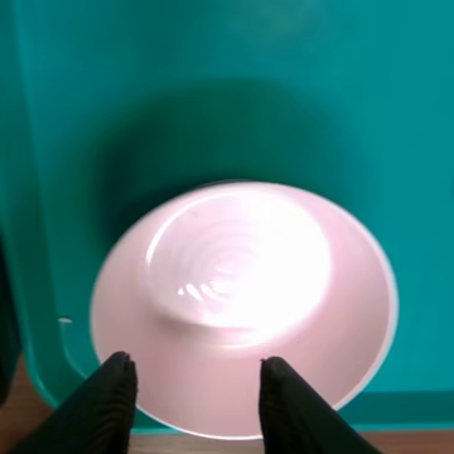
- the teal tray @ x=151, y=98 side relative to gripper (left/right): Left.
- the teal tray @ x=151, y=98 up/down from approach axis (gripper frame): 4.5 cm up.
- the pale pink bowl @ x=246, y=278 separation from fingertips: 11.3 cm.
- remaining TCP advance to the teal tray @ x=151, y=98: 11.2 cm.
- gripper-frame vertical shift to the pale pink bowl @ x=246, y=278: 4.0 cm down.
